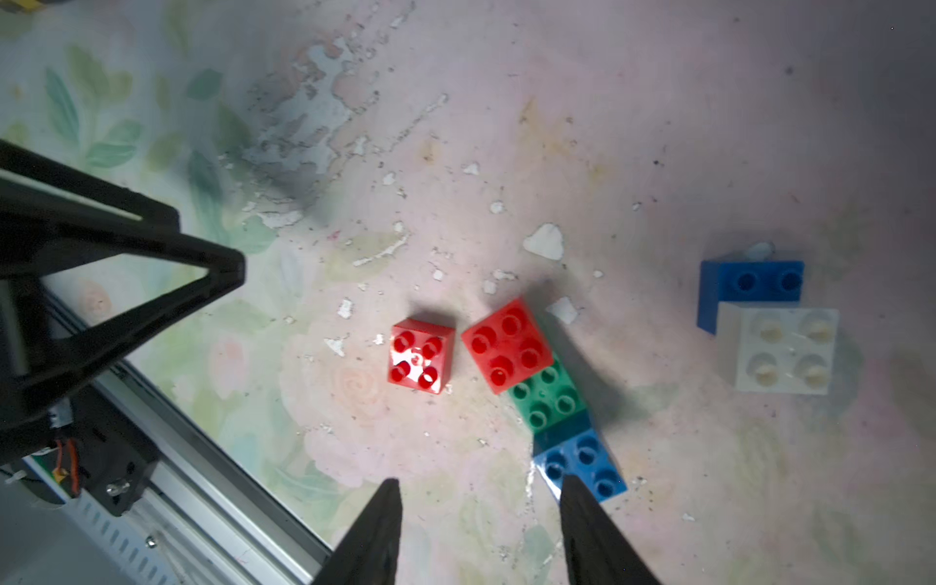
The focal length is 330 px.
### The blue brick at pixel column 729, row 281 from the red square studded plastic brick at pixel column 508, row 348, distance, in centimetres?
10.0

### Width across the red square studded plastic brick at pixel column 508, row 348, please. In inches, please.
1.3

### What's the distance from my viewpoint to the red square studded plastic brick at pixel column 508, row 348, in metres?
0.159

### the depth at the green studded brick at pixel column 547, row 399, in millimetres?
166

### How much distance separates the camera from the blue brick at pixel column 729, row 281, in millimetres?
144

